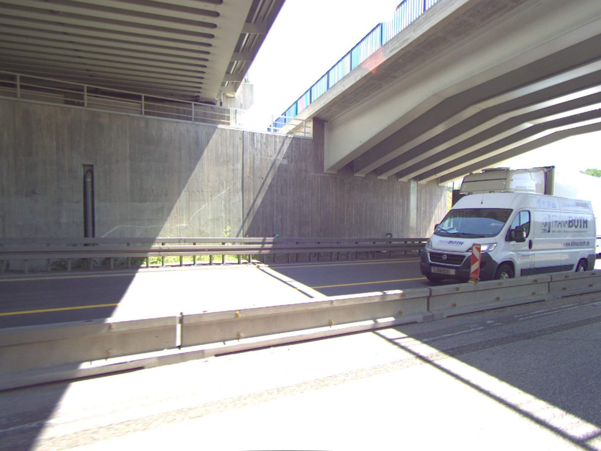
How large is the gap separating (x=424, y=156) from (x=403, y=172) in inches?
74.2

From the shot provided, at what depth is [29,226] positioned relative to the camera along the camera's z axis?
537 inches

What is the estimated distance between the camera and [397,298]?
5.76 meters

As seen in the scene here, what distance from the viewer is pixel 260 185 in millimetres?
18877

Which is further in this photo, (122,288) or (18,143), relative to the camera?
(18,143)

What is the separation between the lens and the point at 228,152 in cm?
1784

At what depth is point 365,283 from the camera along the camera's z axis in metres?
9.09

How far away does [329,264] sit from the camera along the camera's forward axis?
508 inches

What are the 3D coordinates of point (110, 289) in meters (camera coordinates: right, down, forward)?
(-3.93, 1.27, 7.51)

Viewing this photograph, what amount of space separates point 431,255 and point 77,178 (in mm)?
13390

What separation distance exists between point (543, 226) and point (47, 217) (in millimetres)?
16603

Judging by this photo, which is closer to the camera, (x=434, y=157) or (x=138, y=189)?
(x=138, y=189)

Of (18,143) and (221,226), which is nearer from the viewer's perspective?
(18,143)

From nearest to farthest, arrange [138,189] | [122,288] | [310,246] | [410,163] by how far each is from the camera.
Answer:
[122,288] < [310,246] < [138,189] < [410,163]

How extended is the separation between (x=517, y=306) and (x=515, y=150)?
53.3 ft

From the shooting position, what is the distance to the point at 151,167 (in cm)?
1596

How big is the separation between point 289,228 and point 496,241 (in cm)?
1229

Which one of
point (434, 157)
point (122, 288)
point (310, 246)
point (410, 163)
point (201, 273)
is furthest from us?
point (410, 163)

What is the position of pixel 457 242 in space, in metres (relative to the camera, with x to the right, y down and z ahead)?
(3.87, 0.42, 9.23)

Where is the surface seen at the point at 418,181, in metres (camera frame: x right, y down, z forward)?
(8.04, -2.89, 25.57)

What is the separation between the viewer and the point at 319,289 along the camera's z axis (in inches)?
321

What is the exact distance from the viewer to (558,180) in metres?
16.4

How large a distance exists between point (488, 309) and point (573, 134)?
1609cm
